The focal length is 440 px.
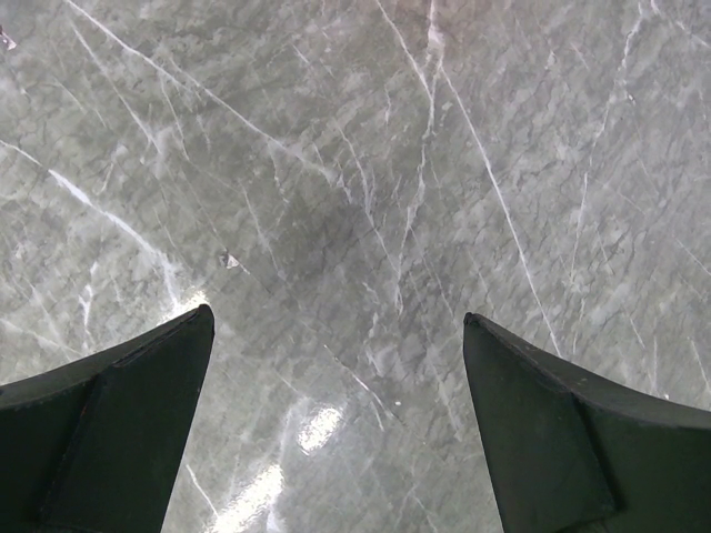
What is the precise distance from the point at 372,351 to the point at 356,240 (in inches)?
3.25

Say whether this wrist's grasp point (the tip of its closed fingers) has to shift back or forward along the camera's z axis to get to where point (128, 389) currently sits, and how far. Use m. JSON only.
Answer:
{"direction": "back", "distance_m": 0.055}

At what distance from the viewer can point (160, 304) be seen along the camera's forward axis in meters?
0.291

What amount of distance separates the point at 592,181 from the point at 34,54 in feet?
1.385

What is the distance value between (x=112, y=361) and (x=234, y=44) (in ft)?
0.913

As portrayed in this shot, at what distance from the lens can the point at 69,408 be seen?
7.5 centimetres

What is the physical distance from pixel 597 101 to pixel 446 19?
0.148m

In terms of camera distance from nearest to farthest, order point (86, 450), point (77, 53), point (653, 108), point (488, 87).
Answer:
point (86, 450)
point (77, 53)
point (488, 87)
point (653, 108)

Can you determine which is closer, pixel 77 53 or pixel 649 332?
pixel 77 53

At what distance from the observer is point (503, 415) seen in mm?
109

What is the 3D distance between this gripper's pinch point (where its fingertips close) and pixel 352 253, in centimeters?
17.3

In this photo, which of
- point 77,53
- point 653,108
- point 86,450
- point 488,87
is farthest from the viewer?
point 653,108

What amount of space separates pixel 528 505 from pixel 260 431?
24.1cm

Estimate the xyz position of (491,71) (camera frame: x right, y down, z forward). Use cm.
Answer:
(11.1, -15.9, 34.8)

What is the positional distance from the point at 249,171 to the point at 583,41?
30.4cm

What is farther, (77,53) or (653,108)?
(653,108)

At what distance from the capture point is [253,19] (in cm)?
30.8

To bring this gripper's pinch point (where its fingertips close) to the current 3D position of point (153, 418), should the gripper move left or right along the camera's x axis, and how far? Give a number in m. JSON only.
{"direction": "left", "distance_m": 0.043}

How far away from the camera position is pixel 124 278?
0.286 metres

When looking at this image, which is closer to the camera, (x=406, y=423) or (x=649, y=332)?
(x=406, y=423)

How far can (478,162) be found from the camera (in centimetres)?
34.3

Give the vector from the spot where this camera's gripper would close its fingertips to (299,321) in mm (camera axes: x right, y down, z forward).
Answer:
(-33, 19, 161)

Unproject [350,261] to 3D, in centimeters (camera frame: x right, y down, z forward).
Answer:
(-0.2, -0.6, 31.9)

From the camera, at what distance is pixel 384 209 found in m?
0.326

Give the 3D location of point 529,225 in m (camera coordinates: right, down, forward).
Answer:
(0.142, -0.035, 0.351)

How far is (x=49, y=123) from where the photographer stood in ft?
0.915

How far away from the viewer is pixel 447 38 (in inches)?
13.38
